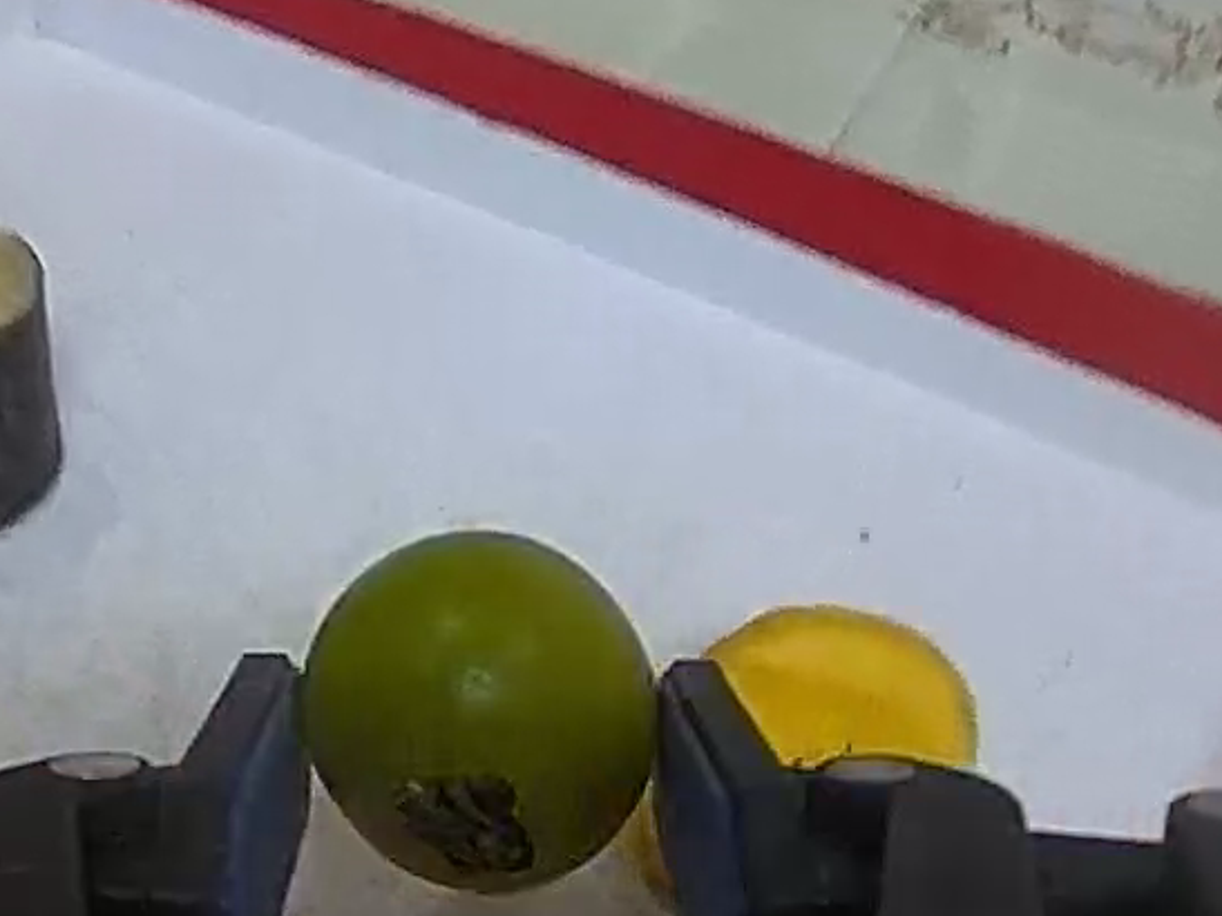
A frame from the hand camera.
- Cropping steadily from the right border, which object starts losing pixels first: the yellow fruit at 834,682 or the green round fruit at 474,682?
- the yellow fruit
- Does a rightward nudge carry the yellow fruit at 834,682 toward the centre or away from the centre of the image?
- away from the centre
